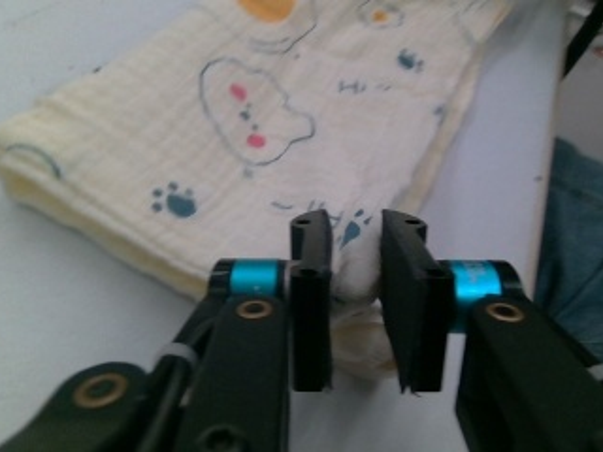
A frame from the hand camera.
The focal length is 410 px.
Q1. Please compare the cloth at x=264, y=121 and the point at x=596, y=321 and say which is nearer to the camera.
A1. cloth at x=264, y=121

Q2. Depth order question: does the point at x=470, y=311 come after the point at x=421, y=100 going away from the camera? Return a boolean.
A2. false

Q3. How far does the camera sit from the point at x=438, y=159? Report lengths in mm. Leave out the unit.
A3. 187

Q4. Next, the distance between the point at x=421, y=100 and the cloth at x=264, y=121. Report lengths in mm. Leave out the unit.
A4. 78

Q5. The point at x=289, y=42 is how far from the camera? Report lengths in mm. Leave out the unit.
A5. 209

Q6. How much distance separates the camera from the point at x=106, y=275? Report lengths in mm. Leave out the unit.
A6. 133

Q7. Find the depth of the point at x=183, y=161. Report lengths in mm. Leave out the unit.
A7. 149

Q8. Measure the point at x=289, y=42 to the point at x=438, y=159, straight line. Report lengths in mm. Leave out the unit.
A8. 96

